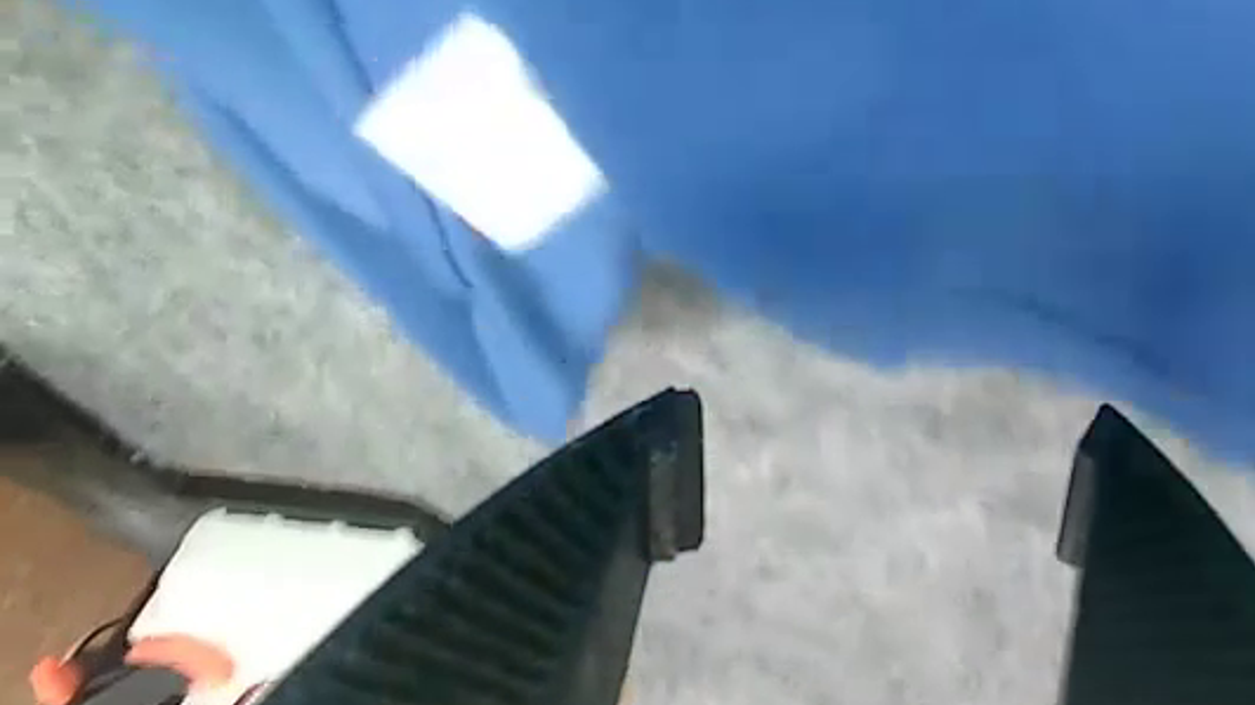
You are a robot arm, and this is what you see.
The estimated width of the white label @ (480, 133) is 3.2 cm.
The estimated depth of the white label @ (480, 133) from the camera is 15.5 cm.
